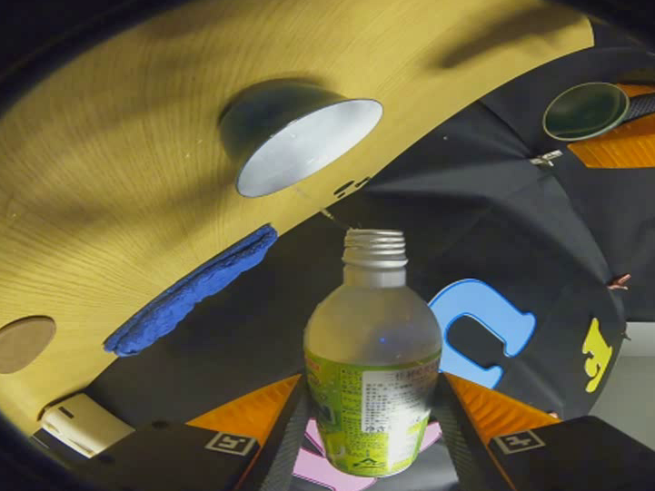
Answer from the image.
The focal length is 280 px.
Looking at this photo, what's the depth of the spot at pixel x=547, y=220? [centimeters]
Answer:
Around 50.2 cm.
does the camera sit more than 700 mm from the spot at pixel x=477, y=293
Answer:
No.
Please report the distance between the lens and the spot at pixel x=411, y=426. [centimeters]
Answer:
Depth: 9.6 cm.
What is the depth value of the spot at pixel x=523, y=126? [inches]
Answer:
Around 20.1 in.
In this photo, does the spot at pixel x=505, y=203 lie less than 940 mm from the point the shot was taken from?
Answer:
Yes.
